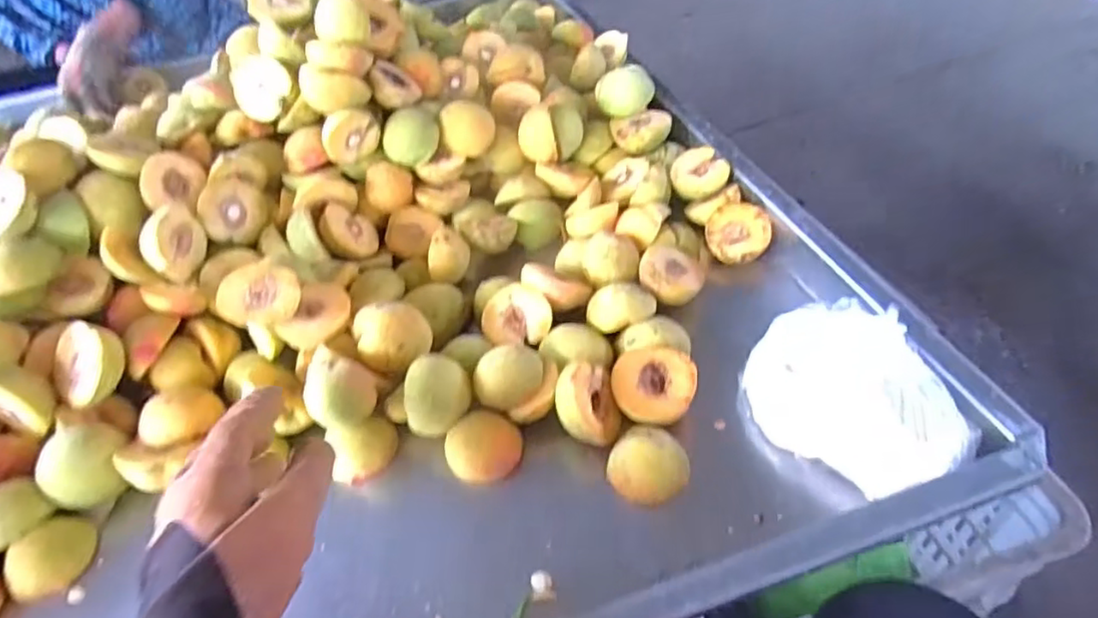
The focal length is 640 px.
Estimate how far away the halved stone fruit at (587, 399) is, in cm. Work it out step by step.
Opposite edges: (587, 362), (587, 444)
True size ≈ 6.2 cm
Size in the image = 444 − 362 = 82 px
Depth = focal length × true size ÷ size in the image = 640 × 6.2 ÷ 82 = 48.4 cm
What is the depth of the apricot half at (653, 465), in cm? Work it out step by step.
Opposite edges: (605, 468), (690, 468)
True size ≈ 5.9 cm
Size in the image = 690 − 605 = 85 px
Depth = focal length × true size ÷ size in the image = 640 × 5.9 ÷ 85 = 44.4 cm
